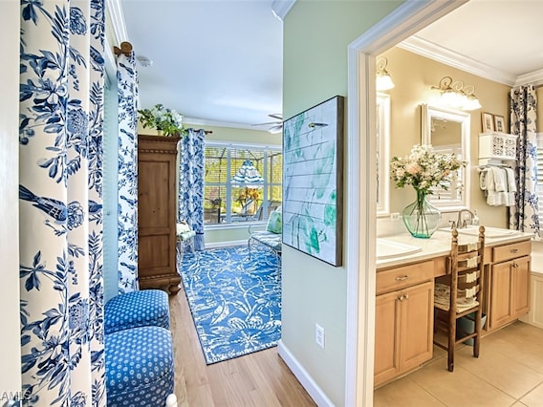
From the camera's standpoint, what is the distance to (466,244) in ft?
6.46

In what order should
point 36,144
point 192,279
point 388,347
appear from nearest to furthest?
point 36,144, point 388,347, point 192,279

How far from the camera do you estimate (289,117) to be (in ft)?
6.44

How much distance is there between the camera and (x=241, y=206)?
236 inches

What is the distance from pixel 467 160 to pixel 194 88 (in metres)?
3.44

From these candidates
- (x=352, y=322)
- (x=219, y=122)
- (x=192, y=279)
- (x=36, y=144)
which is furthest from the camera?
(x=219, y=122)

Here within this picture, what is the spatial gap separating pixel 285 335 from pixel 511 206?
121 inches

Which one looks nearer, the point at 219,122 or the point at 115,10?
the point at 115,10

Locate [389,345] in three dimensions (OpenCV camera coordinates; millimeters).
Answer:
(730, 878, 1661)

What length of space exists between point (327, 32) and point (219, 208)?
461 cm

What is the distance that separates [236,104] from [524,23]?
11.2ft

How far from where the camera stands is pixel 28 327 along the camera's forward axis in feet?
1.96

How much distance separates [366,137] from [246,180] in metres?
4.73

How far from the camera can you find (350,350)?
1.36 meters

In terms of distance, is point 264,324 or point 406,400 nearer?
point 406,400

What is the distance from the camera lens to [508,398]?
1.68 metres

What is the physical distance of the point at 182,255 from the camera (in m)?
4.90

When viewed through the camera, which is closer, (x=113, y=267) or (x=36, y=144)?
(x=36, y=144)

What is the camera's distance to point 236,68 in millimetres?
3049

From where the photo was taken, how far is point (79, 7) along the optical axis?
781mm

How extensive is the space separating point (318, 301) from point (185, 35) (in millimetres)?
2466

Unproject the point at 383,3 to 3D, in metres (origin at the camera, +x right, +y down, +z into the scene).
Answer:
(0.49, -0.87, 1.16)

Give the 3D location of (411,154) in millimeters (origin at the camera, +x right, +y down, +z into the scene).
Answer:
(1206, -424, 2312)
